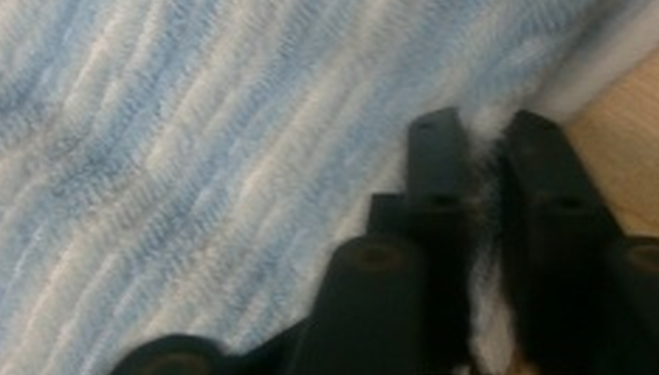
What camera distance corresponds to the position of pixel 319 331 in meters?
0.063

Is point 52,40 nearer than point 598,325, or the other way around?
point 598,325

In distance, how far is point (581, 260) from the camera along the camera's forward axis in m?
0.072

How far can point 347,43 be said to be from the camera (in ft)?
0.317

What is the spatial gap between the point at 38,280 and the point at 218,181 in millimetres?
33

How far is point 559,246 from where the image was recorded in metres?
0.072

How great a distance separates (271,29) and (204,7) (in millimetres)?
11

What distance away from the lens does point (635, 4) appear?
87mm

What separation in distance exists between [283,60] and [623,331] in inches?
2.50

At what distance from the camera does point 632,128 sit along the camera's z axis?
10.7 cm

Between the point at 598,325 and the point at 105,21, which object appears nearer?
the point at 598,325

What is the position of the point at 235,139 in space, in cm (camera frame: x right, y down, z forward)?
(-1.5, -0.8, 10.1)

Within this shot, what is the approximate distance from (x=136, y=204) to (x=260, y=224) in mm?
20

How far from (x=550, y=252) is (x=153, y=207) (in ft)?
0.206

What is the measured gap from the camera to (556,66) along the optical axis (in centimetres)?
9.0

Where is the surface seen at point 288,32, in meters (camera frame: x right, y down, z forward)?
(-0.006, -0.025, 0.098)

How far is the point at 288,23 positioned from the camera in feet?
0.320

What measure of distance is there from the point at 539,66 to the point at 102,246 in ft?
0.245

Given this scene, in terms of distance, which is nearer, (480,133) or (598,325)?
(598,325)

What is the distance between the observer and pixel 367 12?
9.5 cm

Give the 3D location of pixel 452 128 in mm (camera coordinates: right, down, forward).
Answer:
(19, -9, 91)
